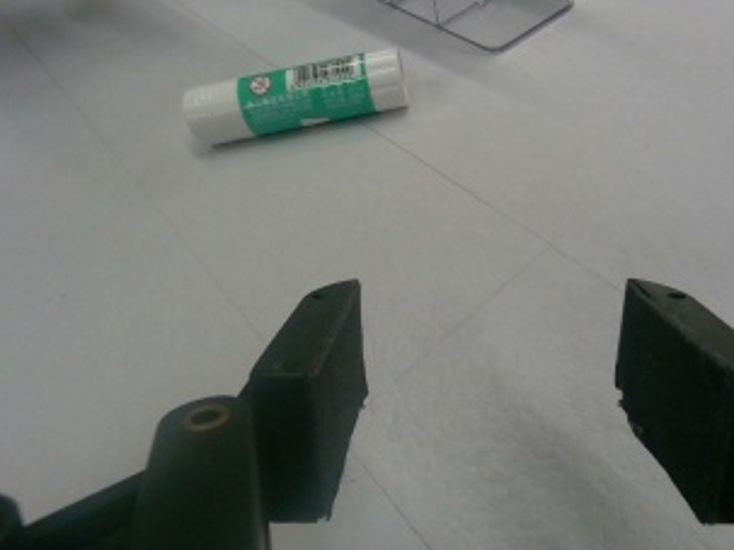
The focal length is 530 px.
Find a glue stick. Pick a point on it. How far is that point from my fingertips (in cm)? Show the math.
Where the fingertips would meet: at (486, 320), depth ≈ 11.2 cm
Glue stick: at (294, 93), depth ≈ 22.3 cm
Ahead = object depth − fingertip depth = 22.3 − 11.2 = 11.1 cm
Right of the fingertips ≈ -7.3 cm
Down from the fingertips ≈ -9.0 cm
Total distance = √(ahead² + right² + down²) = √(11.1² + (-7.3)² + (-9.0)²) = 16.0 cm
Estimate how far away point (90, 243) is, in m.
0.220
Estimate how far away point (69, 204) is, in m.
0.238
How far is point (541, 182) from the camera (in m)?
0.199
